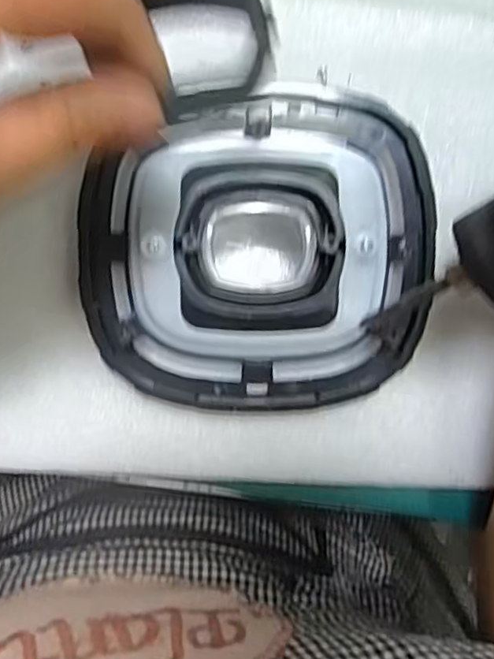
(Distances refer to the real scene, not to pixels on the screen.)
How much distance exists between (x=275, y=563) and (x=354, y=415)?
0.099 metres

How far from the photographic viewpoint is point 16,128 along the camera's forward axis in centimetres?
13.5

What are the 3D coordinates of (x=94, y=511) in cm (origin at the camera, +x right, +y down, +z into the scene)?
(-8.5, 10.0, 35.5)

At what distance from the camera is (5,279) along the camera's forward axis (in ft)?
0.878

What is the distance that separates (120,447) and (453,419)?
0.145m

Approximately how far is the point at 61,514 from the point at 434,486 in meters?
0.199

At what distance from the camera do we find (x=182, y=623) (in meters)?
0.238

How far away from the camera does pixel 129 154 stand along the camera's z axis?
251 millimetres

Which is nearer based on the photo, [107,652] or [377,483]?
[107,652]

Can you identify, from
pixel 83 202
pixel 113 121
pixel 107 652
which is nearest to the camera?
pixel 113 121

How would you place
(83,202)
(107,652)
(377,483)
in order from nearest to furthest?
(107,652) < (83,202) < (377,483)

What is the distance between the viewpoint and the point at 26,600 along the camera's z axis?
25.2cm

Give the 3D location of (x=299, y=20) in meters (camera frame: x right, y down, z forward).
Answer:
(0.023, -0.134, 0.262)

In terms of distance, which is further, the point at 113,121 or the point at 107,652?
the point at 107,652

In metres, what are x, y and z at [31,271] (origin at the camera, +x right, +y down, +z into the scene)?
(-0.093, -0.025, 0.268)

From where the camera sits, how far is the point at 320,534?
37.7cm

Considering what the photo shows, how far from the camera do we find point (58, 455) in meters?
0.272

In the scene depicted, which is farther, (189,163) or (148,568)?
(148,568)

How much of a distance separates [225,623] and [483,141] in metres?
0.219

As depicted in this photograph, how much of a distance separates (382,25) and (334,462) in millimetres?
189

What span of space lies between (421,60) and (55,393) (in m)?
0.215

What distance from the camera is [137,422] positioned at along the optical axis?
27.3cm

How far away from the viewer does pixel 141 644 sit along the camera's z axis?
0.224m
